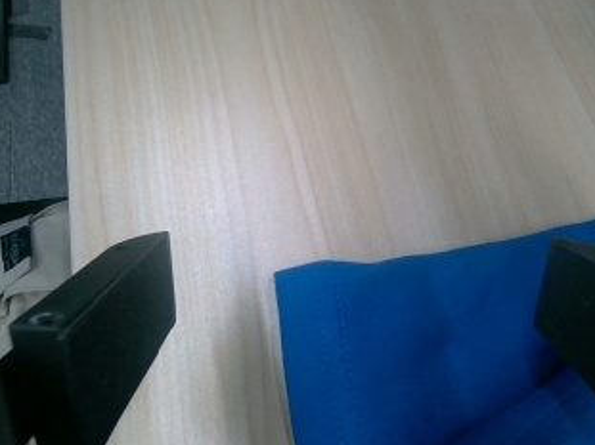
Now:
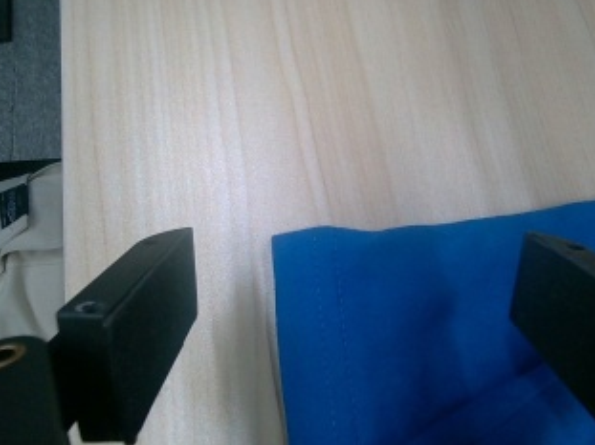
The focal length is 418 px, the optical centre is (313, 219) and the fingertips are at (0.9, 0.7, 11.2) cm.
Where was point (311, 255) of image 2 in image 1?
[313, 289]
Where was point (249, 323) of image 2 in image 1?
[256, 359]
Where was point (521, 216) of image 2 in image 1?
[512, 242]
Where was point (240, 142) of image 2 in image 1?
[239, 183]
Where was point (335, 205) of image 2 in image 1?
[333, 239]
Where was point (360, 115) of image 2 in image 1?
[353, 151]
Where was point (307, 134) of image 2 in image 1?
[302, 172]
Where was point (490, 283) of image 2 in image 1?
[488, 307]
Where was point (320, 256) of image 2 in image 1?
[322, 290]
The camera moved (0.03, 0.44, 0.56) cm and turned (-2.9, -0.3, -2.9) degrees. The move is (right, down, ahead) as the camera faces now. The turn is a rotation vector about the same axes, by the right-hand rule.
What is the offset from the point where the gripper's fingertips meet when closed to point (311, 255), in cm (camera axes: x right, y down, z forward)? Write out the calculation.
Match in image 1: (313, 289)
Lens distortion: small
Without the rotation = (313, 289) rotated by (2.9, 0.3, 2.9) degrees = (312, 267)
Shift in y = 267 - 255 = 12 px
Pixels from centre = 267 - 219 = 48 px
Depth = (focal length · move down - pixels from centre · move ahead) / shift = (418 · 0.44 - 48 · 0.56) / 12 = (183.92 - 26.88) / 12 = 157.04 / 12 = 13.1 cm
Right of the camera = (x - centre x) · depth / focal length = (311 - 313) · 13.1 / 418 = -0.1 cm
Down from the camera = (y - centre y) · depth / focal length = (255 - 219) · 13.1 / 418 = 1.1 cm
From the fingertips = (right, down, depth) - fingertips = (-0.1, 1.1, 13.1) - (0.9, 0.7, 11.2) = (-1.0, 0.4, 1.9) cm
Would the fingertips close on that exact spot? no
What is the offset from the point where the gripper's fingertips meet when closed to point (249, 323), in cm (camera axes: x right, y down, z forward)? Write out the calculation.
Match in image 1: (256, 359)
Lens distortion: small
Without the rotation = (256, 359) rotated by (2.9, 0.3, 2.9) degrees = (253, 333)
Shift in y = 333 - 323 = 10 px
Pixels from centre = 333 - 219 = 114 px
Depth = (focal length · move down - pixels from centre · move ahead) / shift = (418 · 0.44 - 114 · 0.56) / 10 = (183.92 - 63.84) / 10 = 120.08 / 10 = 12.0 cm
Right of the camera = (x - centre x) · depth / focal length = (249 - 313) · 12.0 / 418 = -1.8 cm
Down from the camera = (y - centre y) · depth / focal length = (323 - 219) · 12.0 / 418 = 3.0 cm
From the fingertips = (right, down, depth) - fingertips = (-1.8, 3.0, 12.0) - (0.9, 0.7, 11.2) = (-2.7, 2.3, 0.8) cm
Would the fingertips close on that exact spot? no
